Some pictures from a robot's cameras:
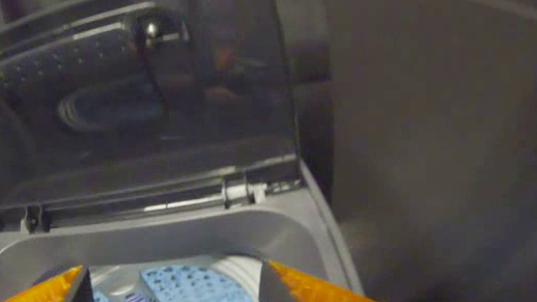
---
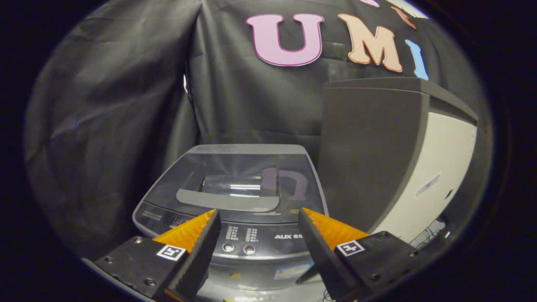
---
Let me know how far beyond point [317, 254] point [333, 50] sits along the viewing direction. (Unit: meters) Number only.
0.295
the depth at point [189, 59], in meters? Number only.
0.392
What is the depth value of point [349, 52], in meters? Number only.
0.379
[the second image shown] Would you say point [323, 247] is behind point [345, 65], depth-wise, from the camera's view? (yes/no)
No.
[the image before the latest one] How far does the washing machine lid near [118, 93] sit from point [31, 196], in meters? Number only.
0.176
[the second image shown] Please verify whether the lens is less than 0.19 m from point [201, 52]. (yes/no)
No.
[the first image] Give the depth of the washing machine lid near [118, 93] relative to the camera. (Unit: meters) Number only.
0.262
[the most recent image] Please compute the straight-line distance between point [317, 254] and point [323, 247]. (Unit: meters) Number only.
0.014
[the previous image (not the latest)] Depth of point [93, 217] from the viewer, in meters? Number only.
0.316
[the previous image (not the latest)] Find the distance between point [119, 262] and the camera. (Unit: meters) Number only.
0.322
